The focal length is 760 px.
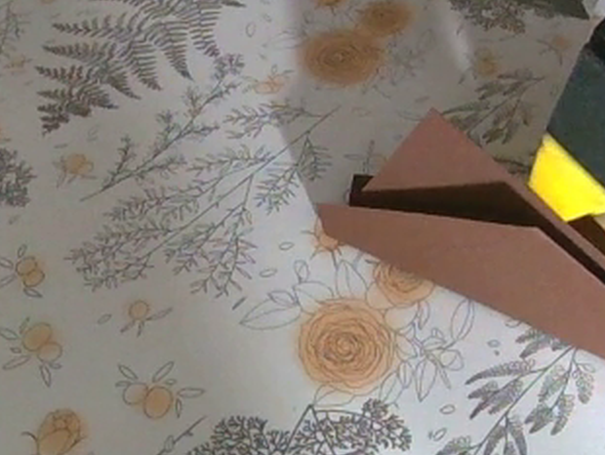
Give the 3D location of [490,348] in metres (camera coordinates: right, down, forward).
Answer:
(0.076, 0.048, 0.312)

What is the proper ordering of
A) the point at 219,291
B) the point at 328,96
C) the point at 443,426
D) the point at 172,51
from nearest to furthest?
the point at 443,426 → the point at 219,291 → the point at 328,96 → the point at 172,51

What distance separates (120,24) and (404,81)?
0.173 meters

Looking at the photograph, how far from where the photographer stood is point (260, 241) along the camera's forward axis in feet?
1.138

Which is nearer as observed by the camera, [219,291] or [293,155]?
[219,291]

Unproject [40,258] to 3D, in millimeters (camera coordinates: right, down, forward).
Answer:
(-119, 14, 345)

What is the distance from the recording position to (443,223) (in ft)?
0.967

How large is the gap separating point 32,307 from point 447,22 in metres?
0.270

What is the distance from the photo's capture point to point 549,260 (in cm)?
27.7

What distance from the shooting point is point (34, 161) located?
14.96 inches

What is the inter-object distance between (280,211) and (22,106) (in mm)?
159

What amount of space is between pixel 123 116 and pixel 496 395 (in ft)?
0.750

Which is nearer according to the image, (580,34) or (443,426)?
(443,426)

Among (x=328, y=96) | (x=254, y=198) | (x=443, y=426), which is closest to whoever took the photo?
(x=443, y=426)

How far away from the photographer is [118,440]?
0.296 m

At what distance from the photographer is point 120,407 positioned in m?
0.304

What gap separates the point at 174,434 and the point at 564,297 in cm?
15.5

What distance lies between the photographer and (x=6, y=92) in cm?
41.0

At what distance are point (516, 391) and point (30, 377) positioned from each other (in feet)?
0.631

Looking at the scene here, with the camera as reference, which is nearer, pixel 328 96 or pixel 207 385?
pixel 207 385

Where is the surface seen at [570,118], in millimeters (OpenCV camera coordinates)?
(100, -41, 280)

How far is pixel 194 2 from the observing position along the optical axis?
1.473ft

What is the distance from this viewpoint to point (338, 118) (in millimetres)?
389
